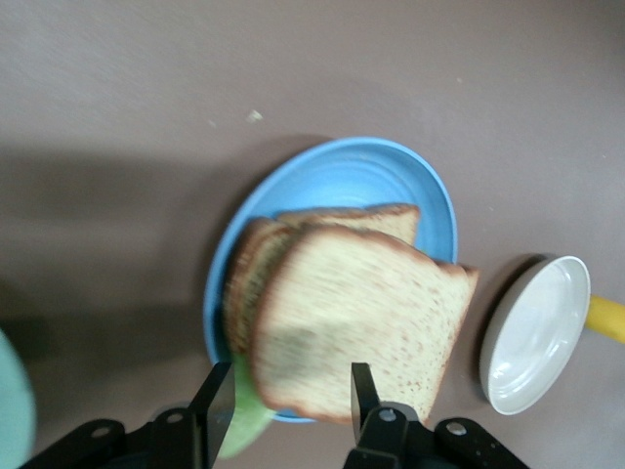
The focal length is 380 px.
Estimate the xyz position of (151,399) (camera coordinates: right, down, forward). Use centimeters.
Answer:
(-10.0, 9.8, 22.9)

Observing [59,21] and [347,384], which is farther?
[347,384]

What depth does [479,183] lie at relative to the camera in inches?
13.43

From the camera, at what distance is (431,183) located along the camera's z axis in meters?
0.275

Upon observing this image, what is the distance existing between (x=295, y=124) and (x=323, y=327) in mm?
122

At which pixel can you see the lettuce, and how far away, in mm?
[239, 424], 207 mm

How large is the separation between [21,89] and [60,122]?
0.017 meters

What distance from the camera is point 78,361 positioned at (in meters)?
0.200

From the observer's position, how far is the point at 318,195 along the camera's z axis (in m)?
0.245

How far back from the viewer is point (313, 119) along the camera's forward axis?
23.7 centimetres

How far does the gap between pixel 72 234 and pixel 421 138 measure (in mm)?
238

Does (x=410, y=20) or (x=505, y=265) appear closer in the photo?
(x=410, y=20)

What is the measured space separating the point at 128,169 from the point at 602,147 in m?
0.510

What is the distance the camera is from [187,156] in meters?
0.203

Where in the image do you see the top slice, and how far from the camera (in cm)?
[360, 323], 21.3 cm

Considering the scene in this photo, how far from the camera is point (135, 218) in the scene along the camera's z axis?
0.648 feet

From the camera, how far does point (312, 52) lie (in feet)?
0.735

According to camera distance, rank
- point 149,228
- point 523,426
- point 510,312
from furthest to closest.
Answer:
point 523,426 → point 510,312 → point 149,228

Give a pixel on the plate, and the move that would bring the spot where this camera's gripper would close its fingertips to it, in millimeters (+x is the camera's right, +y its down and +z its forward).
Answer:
(370,165), offset (47, -111, 92)

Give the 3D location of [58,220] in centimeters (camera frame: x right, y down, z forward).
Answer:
(-12.3, -0.9, 17.9)
